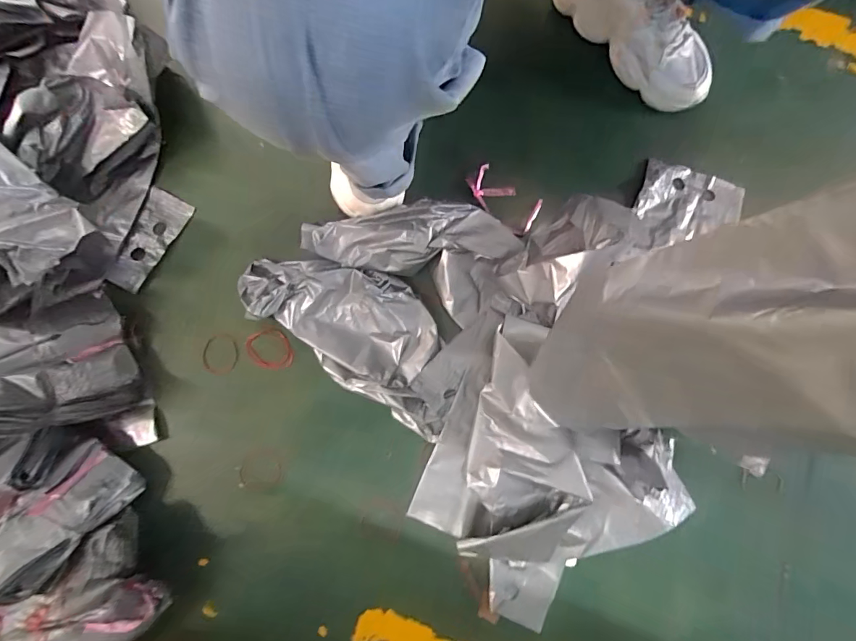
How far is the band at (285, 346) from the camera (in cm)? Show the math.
Edge pixels: (245, 349), (293, 349)
True size: about 6.3 cm
Apparent size = 293 - 245 = 48 px
Focal length: about 430 px
Depth = focal length * true size / apparent size = 430 * 6.3 / 48 = 56.4 cm
